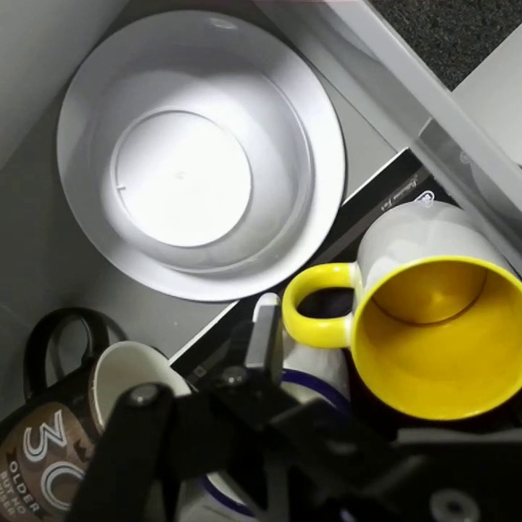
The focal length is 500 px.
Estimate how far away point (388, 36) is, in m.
0.208
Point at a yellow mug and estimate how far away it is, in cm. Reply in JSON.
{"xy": [448, 347], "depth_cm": 27.5}
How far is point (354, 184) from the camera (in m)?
0.295
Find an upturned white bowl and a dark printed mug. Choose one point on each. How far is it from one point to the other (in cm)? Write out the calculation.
Upturned white bowl: at (180, 177), depth ≈ 24.9 cm
Dark printed mug: at (35, 449), depth ≈ 26.3 cm
Offset across the image ≈ 16.3 cm
Depth offset = 26.3 - 24.9 = 1.4 cm
Straight-line distance = √(offset across the image² + depth offset²) = √(16.3² + 1.4²) = 16.4 cm
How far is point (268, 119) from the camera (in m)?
0.255
